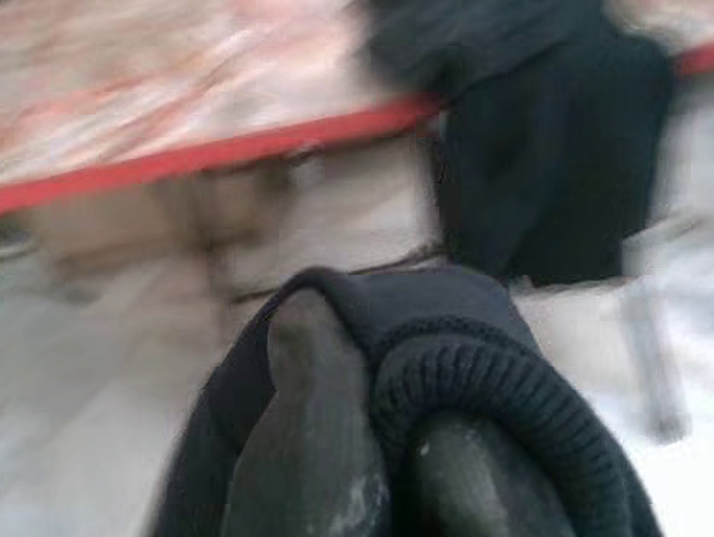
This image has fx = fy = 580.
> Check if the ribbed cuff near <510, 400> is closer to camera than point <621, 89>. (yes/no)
yes
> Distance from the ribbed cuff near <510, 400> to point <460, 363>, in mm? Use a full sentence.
The direct distance between point <460, 363> and the ribbed cuff near <510, 400> works out to 7 mm.
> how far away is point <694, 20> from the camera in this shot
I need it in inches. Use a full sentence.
The z-distance from the camera to point <694, 20> is 17 in.
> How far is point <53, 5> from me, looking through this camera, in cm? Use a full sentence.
Measured from the camera, point <53, 5> is 83 cm away.
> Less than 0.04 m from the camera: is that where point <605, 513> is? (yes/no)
no
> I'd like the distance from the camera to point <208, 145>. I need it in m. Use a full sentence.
The depth of point <208, 145> is 0.38 m.
